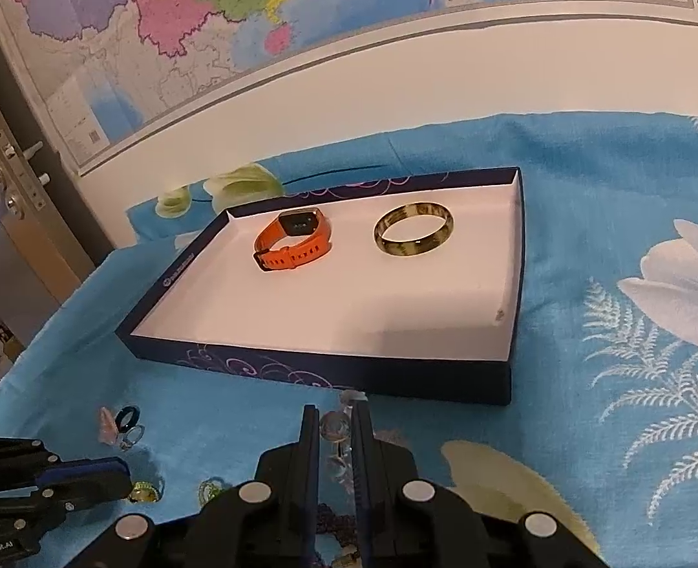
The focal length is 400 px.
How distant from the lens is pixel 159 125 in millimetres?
480

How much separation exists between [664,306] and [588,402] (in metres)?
0.08

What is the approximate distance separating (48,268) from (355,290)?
0.67 metres

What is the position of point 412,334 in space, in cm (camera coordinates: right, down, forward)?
(3.6, 2.9, 22.3)

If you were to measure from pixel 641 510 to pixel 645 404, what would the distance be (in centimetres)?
5.2

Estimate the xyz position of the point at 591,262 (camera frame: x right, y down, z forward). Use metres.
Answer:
(0.151, -0.016, 0.214)

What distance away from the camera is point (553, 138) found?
1.008 feet

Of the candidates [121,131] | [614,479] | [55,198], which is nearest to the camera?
[614,479]

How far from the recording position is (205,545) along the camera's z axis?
0.172ft

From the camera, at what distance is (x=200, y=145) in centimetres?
48.3

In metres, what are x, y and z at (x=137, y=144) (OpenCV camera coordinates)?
(-0.315, -0.219, 0.515)

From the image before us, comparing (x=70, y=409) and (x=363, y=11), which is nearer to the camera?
(x=70, y=409)

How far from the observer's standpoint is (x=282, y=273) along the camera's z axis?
320mm

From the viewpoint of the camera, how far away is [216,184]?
494 millimetres

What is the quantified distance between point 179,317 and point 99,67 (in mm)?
427

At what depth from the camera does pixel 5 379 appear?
0.38 metres

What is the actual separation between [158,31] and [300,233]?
13.02 inches

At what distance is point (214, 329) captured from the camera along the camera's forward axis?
0.29 m

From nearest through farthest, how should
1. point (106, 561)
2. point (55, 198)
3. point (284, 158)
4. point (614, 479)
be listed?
point (106, 561), point (614, 479), point (284, 158), point (55, 198)

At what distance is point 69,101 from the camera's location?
1.614ft

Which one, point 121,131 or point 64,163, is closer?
point 121,131

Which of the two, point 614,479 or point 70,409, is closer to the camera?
point 614,479

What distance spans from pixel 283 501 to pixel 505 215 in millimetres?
269
